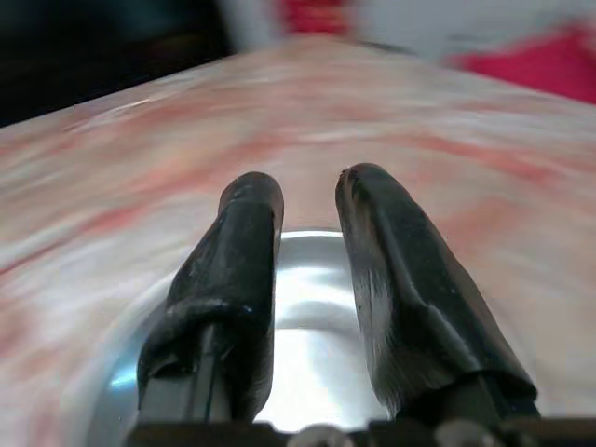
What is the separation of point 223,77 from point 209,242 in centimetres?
83.4

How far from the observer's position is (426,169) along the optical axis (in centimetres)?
29.1

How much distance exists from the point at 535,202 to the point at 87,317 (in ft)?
0.959

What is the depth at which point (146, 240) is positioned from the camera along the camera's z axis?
0.290 metres

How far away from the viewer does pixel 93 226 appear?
0.326m

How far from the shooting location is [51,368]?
0.198m

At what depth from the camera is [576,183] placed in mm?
250

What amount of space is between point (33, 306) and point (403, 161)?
29.0 cm

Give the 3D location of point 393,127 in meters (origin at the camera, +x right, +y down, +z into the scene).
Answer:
(0.094, -0.090, 0.364)

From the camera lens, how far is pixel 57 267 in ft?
0.933

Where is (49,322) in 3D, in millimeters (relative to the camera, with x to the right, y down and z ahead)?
(-154, 64, 231)

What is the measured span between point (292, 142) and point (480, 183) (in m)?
0.185

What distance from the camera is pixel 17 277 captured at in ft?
0.931

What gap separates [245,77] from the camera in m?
0.805

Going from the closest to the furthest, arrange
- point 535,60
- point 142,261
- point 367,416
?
point 367,416 < point 142,261 < point 535,60

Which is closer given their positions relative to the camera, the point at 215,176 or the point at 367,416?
the point at 367,416

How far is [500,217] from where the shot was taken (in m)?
0.235

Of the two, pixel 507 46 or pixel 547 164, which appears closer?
pixel 547 164

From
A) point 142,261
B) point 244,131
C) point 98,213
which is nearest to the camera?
point 142,261

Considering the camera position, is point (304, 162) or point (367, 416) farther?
point (304, 162)

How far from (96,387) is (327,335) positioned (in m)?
0.116

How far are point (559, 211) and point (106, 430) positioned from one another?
27.5 centimetres

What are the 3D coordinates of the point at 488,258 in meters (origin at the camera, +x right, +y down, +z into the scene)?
(0.108, 0.022, 0.209)
